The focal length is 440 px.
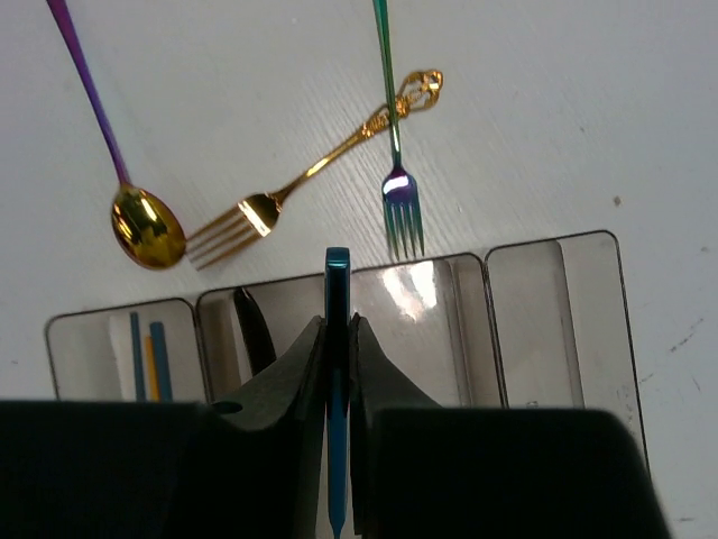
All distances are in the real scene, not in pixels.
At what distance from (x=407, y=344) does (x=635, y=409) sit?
17.0cm

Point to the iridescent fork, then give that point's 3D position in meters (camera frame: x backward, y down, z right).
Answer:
(399, 192), at (-0.294, -0.056, 0.027)

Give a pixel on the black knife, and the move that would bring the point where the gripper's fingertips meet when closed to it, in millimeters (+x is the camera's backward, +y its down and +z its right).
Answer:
(254, 328), offset (-142, 18, -64)

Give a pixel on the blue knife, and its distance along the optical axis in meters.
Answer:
(337, 282), 0.132 meters

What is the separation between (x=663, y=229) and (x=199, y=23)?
34.7 cm

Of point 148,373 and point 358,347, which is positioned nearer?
point 358,347

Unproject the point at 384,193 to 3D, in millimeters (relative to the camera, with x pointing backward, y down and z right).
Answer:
(-294, -55, 17)

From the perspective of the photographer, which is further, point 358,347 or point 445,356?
point 445,356

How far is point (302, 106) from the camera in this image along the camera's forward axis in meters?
0.29

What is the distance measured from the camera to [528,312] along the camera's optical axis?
303 millimetres

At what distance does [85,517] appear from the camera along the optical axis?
29 mm

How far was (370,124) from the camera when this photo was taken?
0.29 metres

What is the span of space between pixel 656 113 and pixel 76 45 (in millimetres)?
393

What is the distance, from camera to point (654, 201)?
1.002 ft

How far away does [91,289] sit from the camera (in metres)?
0.29

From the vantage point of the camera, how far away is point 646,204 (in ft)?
1.00

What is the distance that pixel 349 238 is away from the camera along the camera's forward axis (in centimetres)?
29.4

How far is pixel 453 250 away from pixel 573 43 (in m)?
0.17

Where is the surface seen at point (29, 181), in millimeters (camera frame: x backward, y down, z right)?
(-282, -62, -214)

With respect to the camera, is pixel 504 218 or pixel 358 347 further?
pixel 504 218
